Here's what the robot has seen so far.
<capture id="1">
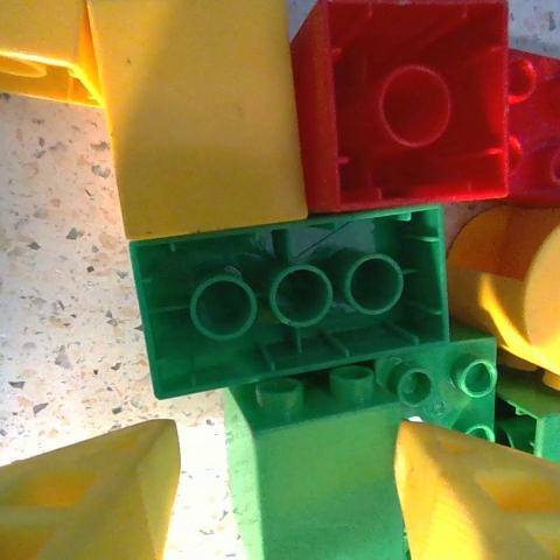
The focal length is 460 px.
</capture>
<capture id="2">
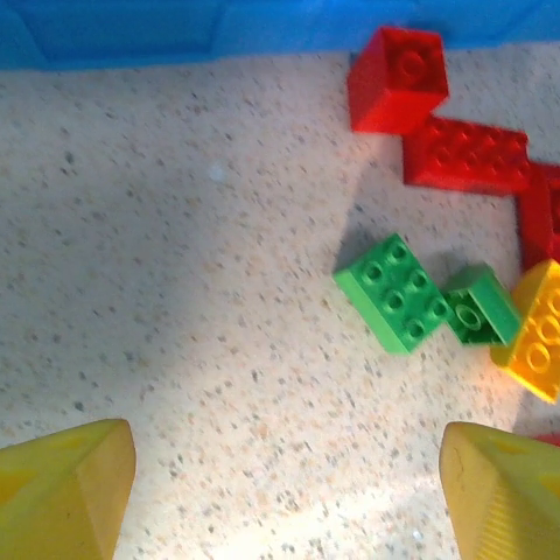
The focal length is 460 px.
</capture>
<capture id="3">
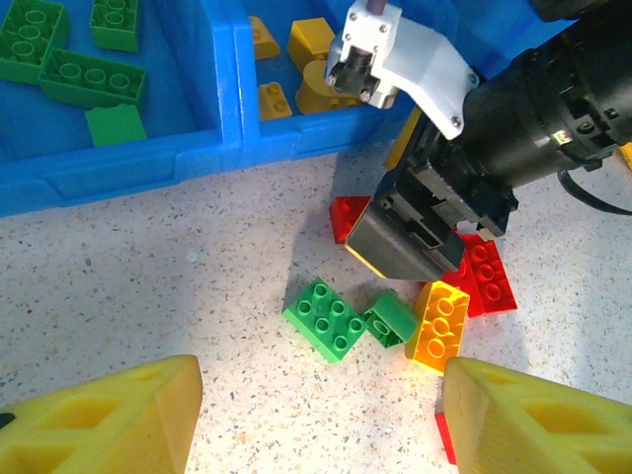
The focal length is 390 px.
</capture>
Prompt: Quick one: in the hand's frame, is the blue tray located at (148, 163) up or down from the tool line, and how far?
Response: Up: 0.4 in.

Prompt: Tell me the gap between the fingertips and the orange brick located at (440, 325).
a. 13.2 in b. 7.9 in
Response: b

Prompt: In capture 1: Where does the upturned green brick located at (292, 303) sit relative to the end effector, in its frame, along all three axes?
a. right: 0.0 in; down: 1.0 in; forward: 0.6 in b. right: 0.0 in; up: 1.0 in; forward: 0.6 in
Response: b

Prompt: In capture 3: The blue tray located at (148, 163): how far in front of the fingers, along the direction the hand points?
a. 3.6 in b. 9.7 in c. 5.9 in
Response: c

